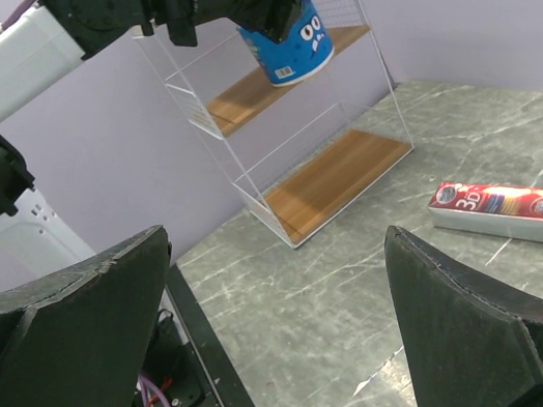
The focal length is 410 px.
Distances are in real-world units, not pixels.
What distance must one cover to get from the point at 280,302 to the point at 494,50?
2.009 ft

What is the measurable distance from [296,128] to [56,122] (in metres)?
0.48

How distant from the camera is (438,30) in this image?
813 mm

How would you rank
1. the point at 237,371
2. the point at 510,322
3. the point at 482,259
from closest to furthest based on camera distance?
the point at 510,322 → the point at 482,259 → the point at 237,371

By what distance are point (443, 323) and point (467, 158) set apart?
654 mm

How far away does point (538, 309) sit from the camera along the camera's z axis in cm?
7.3

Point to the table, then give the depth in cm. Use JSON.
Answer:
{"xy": [344, 343], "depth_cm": 52.5}

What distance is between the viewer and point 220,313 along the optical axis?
2.252 feet

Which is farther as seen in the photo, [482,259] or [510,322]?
[482,259]

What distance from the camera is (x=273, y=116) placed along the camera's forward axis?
35.29 inches

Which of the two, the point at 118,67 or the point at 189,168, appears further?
the point at 189,168

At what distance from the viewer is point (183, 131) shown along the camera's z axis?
0.82 meters

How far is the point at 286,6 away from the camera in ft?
1.33

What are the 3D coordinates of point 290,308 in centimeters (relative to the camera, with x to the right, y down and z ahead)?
(2.9, 15.6, 61.7)

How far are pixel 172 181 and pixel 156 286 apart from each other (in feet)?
2.41

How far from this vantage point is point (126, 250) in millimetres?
117

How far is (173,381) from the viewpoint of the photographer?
0.61 meters

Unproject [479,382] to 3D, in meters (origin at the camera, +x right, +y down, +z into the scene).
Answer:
(0.038, 0.033, 0.073)
